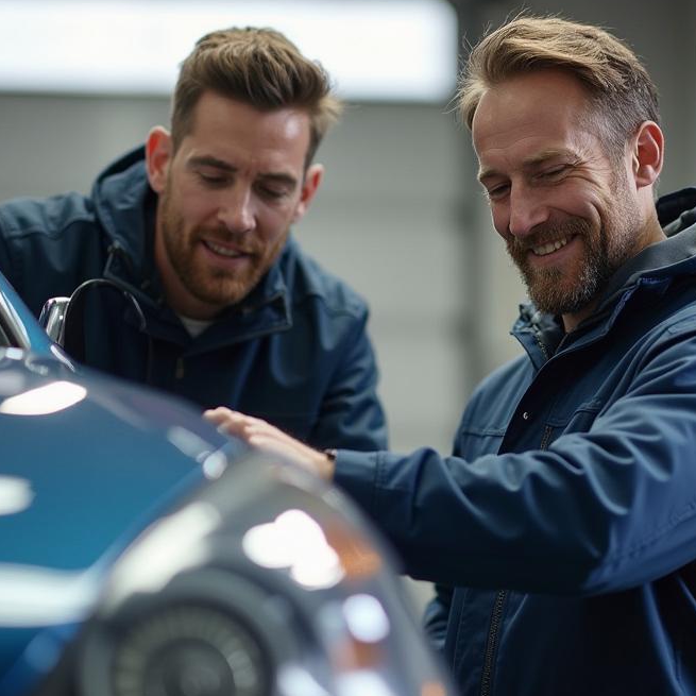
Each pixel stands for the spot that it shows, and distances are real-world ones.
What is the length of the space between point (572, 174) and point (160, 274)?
882 mm

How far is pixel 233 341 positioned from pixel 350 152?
7625 millimetres

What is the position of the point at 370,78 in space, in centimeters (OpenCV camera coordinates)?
(16, -197, 967)

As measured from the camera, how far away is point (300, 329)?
239cm

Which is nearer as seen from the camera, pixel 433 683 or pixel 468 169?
pixel 433 683

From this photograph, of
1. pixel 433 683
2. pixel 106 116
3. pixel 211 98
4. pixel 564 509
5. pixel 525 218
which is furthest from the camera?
pixel 106 116

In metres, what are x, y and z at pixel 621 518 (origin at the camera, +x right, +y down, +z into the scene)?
(0.25, 0.15, 1.18)

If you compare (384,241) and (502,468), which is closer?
(502,468)

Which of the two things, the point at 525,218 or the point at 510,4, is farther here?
the point at 510,4

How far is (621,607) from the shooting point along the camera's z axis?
139cm

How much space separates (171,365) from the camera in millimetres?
2223

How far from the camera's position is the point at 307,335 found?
2385mm

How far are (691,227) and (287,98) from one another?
870mm

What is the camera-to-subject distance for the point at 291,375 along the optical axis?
2.33m

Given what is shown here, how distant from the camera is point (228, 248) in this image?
2229mm

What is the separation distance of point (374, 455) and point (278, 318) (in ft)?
3.56

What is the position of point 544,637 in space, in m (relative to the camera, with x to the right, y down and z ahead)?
(0.22, 0.32, 1.42)

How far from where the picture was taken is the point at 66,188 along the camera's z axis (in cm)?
937

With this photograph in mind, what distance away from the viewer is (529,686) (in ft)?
4.63

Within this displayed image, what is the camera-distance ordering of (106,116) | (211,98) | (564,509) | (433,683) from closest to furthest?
(433,683), (564,509), (211,98), (106,116)

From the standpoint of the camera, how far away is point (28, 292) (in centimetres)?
226

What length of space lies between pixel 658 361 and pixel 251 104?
1.08 m

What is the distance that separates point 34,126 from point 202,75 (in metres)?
7.50
